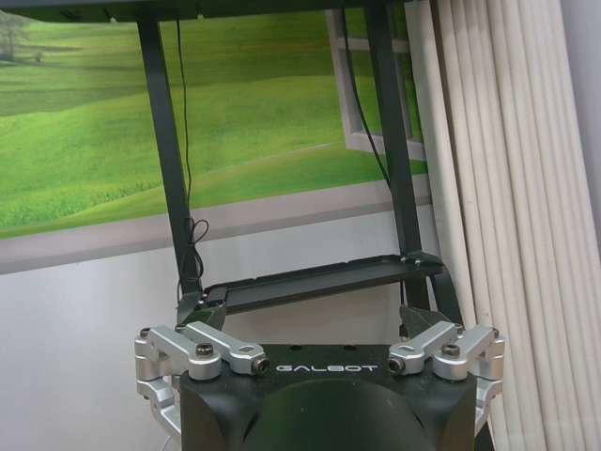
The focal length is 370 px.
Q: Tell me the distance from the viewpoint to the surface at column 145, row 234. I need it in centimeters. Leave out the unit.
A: 92.6
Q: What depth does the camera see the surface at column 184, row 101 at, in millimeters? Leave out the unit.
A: 926
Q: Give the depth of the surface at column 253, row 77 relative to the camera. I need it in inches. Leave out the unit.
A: 37.1
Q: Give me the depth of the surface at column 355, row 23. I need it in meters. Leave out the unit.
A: 0.969
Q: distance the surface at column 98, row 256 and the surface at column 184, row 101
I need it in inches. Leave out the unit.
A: 17.6
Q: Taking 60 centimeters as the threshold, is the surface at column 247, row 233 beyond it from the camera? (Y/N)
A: Y
